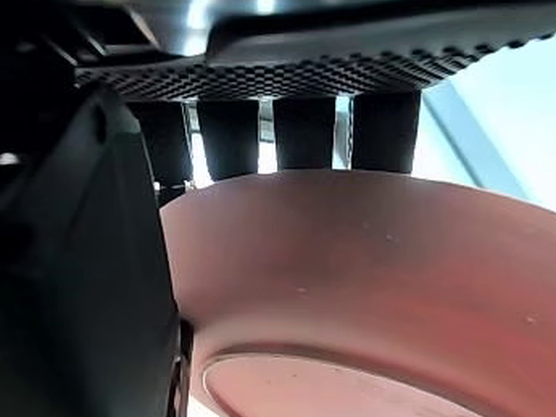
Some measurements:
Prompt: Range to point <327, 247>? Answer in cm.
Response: Close to 8.6 centimetres.

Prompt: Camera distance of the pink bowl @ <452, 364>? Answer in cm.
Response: Maybe 8.1 centimetres.

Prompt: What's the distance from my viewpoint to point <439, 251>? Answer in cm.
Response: 8.1 centimetres, roughly.

